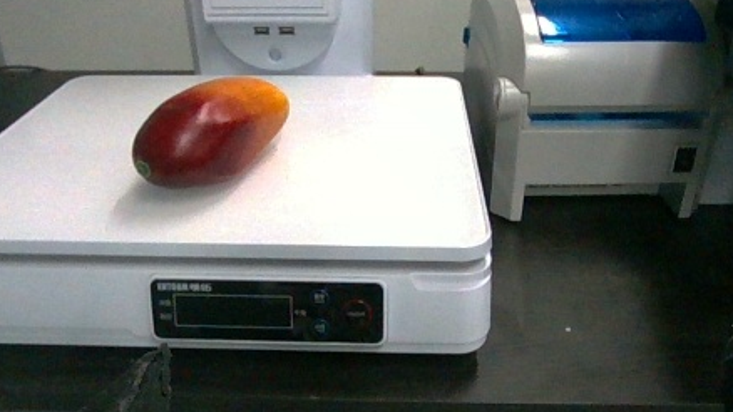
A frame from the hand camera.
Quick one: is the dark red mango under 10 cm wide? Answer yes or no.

Yes

